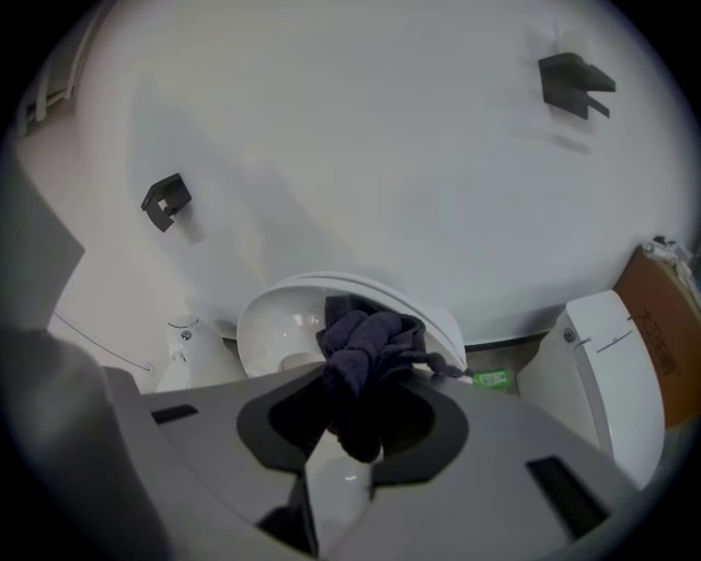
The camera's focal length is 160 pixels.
camera range to point (425,167) = 28.3 cm
distance from camera to point (474,273) = 43.3 cm
the dark blue cloth at (367,341) camera range = 8.9 cm
point (452,258) distance to camera = 41.3 cm
